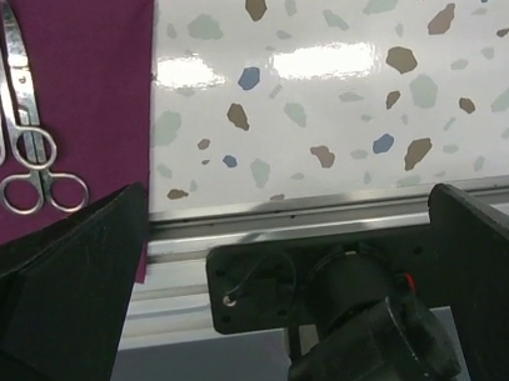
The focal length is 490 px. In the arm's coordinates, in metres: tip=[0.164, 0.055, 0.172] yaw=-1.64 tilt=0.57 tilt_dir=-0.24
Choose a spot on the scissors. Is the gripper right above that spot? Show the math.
Scissors: at (25, 130)
Going straight down, the gripper lands at: (261, 84)
Offset right in the picture ≈ -0.142 m
Offset up in the picture ≈ -0.023 m
Picture right, in the arm's axes = (cos(yaw), sin(yaw)) = (cos(-1.64), sin(-1.64)) = (-0.069, -0.998)
Picture up, in the arm's axes = (-sin(yaw), cos(yaw)) = (0.998, -0.069)
Move = offset right · picture right + offset up · picture up = -0.142 · (-0.069, -0.998) + (-0.023) · (0.998, -0.069) = (-0.013, 0.143) m
Target = tip + move = (0.164, 0.055) + (-0.013, 0.143) = (0.151, 0.198) m
Length of the move = √((-0.013)² + 0.143²) = 0.144 m
Lined up (within 0.02 m)? 0.144 ≥ 0.02, so no
